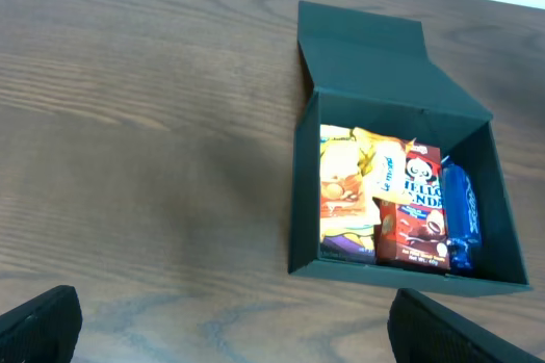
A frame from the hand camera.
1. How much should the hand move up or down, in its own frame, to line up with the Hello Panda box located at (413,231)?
down: 115 millimeters
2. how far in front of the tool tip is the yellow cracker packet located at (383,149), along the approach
253 millimeters
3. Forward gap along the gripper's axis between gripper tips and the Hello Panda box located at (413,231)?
210 millimeters
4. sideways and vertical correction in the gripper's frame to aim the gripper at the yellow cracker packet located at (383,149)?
right: 153 millimeters, down: 45 millimeters
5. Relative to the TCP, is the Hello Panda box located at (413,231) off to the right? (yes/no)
yes
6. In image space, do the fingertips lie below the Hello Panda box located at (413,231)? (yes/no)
yes
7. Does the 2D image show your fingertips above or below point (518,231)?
below
